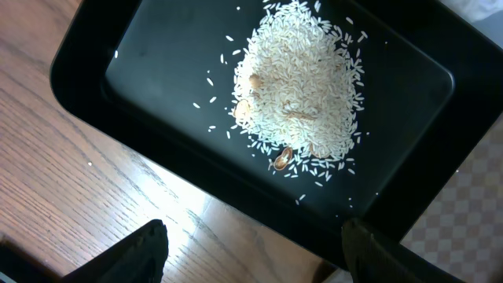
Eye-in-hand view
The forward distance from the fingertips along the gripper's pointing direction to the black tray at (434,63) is 140 mm.
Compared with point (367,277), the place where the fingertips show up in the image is higher.
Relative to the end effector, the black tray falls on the right.
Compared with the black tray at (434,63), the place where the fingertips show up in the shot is lower.
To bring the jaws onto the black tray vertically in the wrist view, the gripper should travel 40 mm up.
